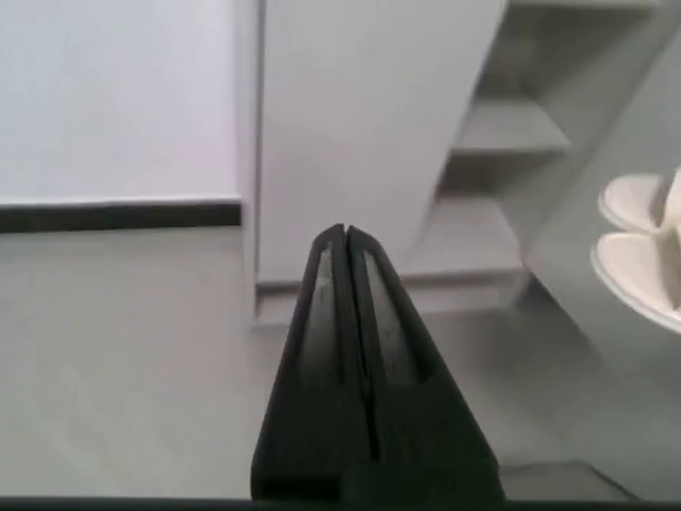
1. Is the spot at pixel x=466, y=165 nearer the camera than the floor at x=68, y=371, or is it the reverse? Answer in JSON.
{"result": "floor at x=68, y=371"}
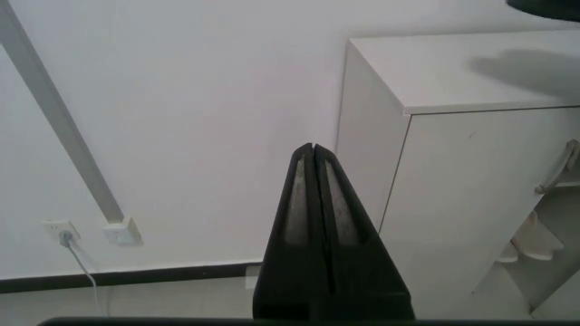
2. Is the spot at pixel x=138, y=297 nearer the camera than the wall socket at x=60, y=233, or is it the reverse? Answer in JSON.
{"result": "wall socket at x=60, y=233"}
